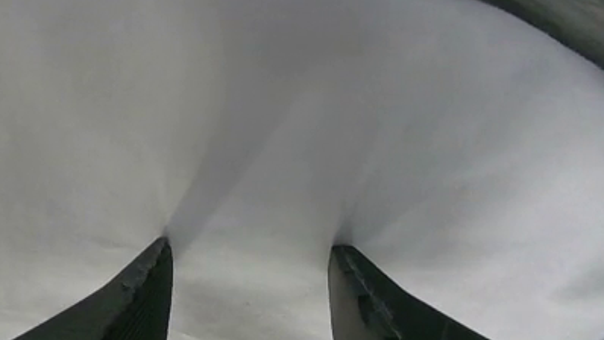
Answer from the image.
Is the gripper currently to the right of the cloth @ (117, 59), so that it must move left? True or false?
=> true
